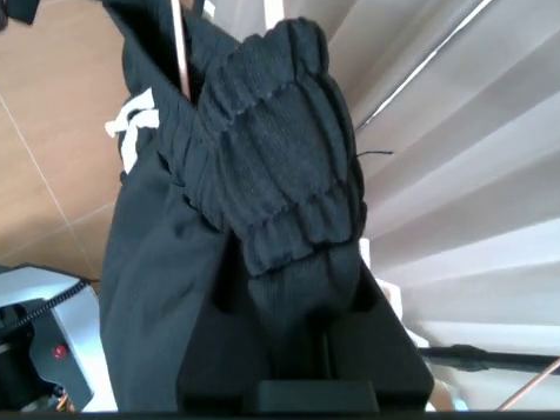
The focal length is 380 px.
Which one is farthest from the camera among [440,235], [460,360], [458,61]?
[440,235]

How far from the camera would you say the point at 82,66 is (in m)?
1.245

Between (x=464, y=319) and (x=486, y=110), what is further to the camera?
(x=464, y=319)

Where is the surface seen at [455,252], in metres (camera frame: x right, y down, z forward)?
(0.444, 0.108, 1.000)

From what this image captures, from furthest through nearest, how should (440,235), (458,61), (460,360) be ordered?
(440,235) → (458,61) → (460,360)

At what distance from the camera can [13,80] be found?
1.158 m

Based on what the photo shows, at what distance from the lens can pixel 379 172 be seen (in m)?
1.085

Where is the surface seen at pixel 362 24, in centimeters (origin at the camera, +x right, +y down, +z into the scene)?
(18.5, -41.9, 86.6)

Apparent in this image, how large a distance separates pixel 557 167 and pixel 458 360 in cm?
40.2

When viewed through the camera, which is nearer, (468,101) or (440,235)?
(468,101)

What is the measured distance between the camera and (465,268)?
1.012 m

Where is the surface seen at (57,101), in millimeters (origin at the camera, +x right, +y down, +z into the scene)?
(-740, -359, 1188)

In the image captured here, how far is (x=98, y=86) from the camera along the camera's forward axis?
124.5 cm

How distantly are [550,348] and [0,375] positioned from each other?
125.2 cm

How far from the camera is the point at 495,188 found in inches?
31.89

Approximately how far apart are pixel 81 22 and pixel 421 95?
3.891 feet

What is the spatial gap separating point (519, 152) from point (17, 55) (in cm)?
145.2

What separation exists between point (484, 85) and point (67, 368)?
1.049m

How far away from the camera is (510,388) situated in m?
1.119

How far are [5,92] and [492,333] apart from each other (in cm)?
162.1

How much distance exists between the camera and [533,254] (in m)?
0.820

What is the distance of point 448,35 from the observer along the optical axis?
72.8 cm

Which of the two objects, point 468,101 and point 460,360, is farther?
point 468,101
